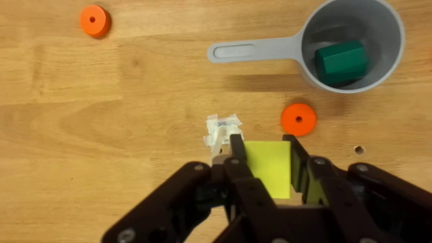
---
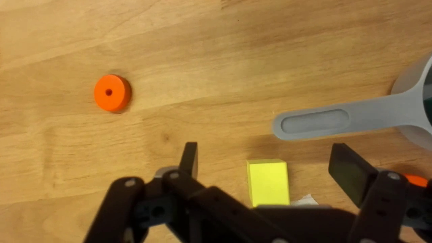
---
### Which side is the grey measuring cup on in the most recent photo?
Right.

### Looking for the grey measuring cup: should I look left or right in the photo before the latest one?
Right.

